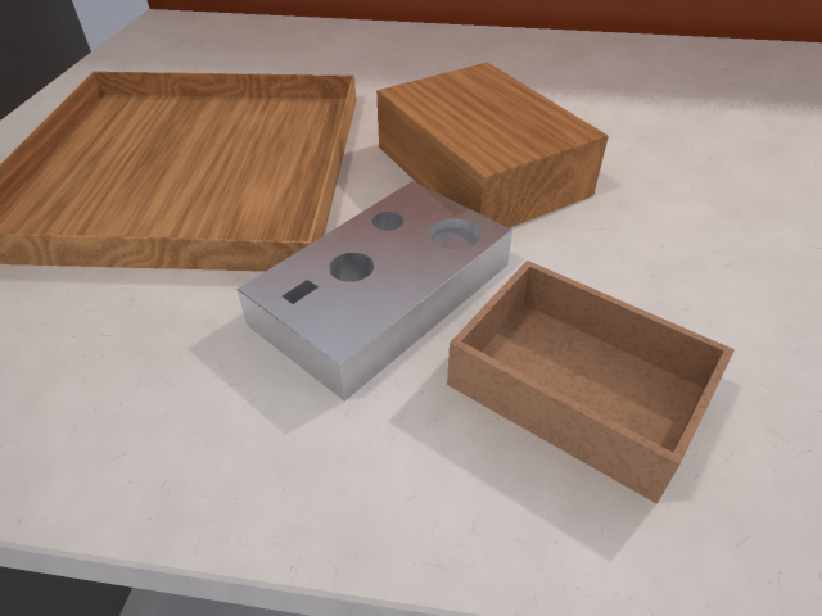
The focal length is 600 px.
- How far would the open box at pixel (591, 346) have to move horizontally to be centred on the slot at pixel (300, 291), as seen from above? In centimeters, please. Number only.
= 16
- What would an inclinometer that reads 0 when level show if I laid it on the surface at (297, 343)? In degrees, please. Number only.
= 89
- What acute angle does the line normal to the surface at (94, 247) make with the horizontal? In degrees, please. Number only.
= 0
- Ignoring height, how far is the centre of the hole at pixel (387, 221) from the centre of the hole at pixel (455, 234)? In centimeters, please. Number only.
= 5
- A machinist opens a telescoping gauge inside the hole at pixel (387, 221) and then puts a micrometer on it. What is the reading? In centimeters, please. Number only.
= 2
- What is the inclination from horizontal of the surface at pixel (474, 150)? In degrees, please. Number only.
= 0
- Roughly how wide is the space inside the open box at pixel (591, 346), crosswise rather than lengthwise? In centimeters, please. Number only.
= 7
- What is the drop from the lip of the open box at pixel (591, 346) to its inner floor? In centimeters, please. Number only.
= 3
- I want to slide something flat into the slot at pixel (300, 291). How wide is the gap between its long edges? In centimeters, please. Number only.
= 1
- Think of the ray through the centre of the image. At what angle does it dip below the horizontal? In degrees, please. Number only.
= 44
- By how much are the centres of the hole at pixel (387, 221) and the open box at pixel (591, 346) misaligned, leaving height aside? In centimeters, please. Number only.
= 16
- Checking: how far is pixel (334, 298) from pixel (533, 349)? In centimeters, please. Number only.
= 12
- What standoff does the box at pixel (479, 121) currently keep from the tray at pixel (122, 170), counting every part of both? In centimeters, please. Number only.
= 3
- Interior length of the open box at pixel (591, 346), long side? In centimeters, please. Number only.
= 11
